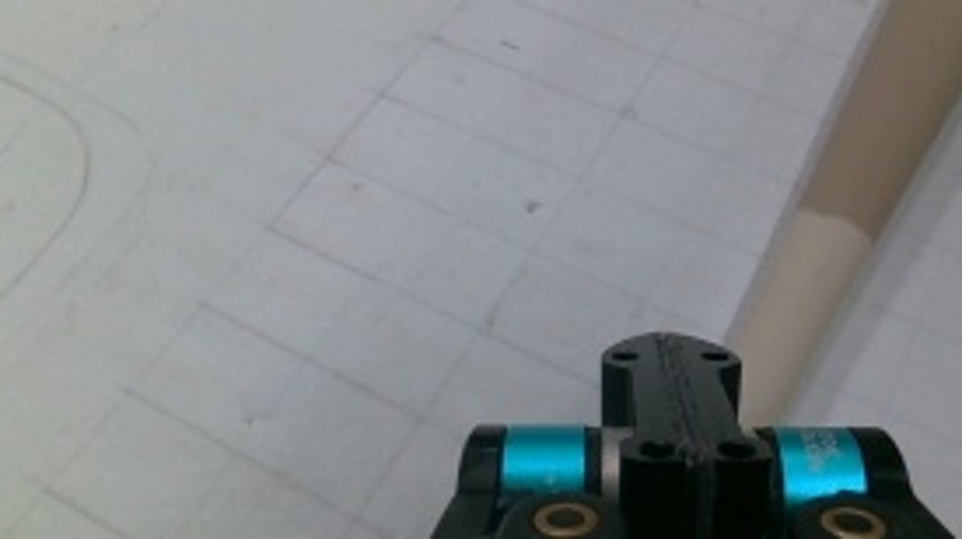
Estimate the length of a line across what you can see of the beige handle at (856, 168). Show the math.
True span ≈ 1.7 cm
Edges: (823, 151), (901, 191)
Span in pixels = √((901 - 823)² + (191 - 151)²) = 88 px
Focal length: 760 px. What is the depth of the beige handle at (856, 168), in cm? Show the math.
Depth = focal length × true span / span in pixels = 760 × 1.7 / 88 = 14.7 cm
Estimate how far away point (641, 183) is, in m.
0.152
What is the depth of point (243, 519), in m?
0.122
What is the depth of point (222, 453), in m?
0.126
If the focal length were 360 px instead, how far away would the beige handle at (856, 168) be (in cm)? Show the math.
Depth = focal length × true span / span in pixels = 360 × 1.7 / 88 = 7.0 cm
